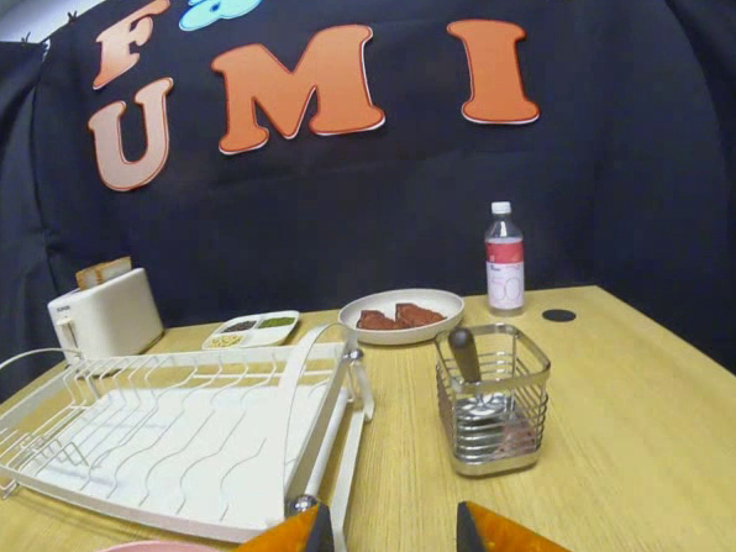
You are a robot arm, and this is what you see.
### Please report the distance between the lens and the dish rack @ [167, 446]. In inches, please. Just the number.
13.2

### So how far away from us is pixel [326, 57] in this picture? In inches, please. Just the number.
27.6

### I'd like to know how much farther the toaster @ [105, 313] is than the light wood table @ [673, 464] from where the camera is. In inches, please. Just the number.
13.8

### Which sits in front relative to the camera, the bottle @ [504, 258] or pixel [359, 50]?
bottle @ [504, 258]

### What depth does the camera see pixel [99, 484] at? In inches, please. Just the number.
10.8

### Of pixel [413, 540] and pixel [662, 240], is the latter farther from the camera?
yes

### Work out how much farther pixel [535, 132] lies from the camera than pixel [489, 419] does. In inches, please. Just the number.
17.0

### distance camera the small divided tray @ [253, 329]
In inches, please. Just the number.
25.7

